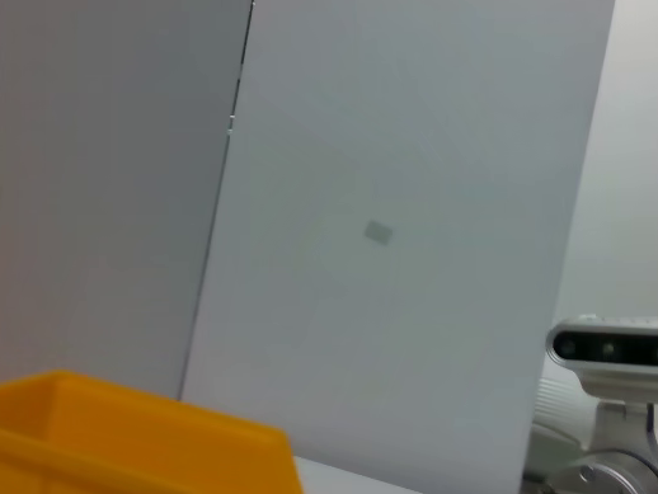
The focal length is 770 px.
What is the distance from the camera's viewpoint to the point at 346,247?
0.892 meters

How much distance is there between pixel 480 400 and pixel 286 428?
0.226 m

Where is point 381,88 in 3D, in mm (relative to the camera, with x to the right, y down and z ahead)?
(60, -182, 886)

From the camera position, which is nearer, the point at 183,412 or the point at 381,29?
the point at 183,412

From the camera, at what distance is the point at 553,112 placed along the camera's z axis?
0.838 metres

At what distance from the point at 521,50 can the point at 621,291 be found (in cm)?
204.7

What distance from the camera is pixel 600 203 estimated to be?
8.830 feet

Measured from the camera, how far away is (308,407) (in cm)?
89.8

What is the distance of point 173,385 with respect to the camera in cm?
91.0

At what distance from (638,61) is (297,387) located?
85.42 inches

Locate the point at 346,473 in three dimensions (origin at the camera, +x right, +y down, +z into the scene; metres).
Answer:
(0.018, 0.243, 0.838)

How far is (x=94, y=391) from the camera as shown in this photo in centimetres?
56.1

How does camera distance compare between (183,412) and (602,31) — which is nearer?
(183,412)

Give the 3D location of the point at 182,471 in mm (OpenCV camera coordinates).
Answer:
(-101, 155, 537)

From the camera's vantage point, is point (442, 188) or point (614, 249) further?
point (614, 249)

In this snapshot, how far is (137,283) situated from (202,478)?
29.8 centimetres

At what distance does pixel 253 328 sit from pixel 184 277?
10.3cm

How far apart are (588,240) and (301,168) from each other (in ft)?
6.667

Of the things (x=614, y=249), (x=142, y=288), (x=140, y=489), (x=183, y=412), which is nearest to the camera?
(x=140, y=489)

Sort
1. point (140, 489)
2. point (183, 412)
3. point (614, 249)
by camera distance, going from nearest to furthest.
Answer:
point (140, 489), point (183, 412), point (614, 249)

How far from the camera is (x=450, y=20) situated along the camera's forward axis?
86.8 centimetres

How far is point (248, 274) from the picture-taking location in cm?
92.1

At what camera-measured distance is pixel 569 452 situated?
2.547 m
